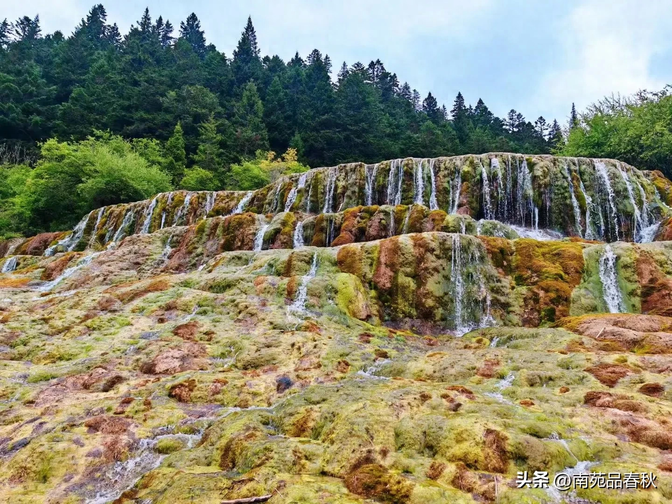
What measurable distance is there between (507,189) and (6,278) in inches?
1124

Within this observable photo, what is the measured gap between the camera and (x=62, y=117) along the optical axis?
5150cm

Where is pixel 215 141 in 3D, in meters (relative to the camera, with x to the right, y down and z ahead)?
(-15.75, -14.52, 51.91)

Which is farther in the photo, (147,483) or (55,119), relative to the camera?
(55,119)

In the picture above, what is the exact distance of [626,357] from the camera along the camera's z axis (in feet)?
25.1

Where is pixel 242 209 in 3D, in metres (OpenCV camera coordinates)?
(-7.17, -3.27, 30.34)

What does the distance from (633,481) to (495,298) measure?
9.86 metres

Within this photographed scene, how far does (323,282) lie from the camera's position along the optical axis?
1292 cm

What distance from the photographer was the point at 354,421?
5.62m

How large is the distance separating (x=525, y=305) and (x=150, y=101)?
5877cm

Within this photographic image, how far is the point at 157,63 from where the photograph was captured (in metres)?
69.4

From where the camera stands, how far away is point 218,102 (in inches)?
2400

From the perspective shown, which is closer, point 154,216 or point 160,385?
point 160,385

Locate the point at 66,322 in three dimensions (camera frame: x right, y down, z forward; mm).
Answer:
(-7379, 1933, 10828)

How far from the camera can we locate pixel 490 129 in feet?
227

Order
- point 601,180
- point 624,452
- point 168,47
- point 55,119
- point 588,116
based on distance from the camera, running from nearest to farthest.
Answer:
point 624,452 < point 601,180 < point 588,116 < point 55,119 < point 168,47

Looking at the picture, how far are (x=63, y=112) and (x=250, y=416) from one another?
59670 millimetres

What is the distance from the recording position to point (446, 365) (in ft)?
27.7

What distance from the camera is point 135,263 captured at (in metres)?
19.8

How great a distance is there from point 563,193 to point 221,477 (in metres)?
26.4

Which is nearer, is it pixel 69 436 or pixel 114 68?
pixel 69 436

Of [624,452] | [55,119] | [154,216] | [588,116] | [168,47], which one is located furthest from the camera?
[168,47]

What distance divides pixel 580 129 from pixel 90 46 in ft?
255
